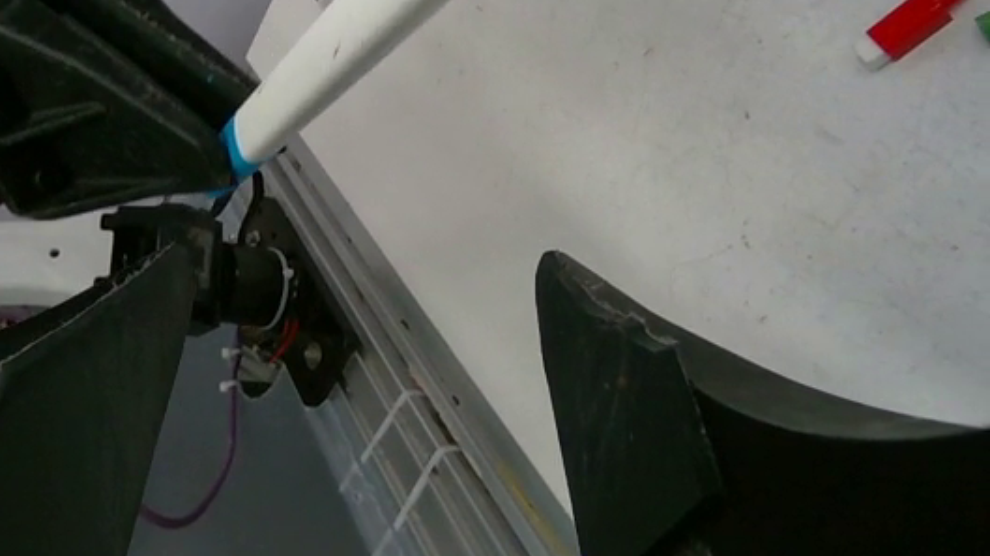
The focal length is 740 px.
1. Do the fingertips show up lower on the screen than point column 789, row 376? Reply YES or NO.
NO
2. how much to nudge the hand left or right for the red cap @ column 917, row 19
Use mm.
200 mm right
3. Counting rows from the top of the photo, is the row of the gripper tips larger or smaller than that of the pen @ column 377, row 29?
larger
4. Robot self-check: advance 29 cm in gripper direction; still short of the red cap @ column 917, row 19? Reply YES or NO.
NO
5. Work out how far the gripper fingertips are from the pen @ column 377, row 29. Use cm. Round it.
6 cm
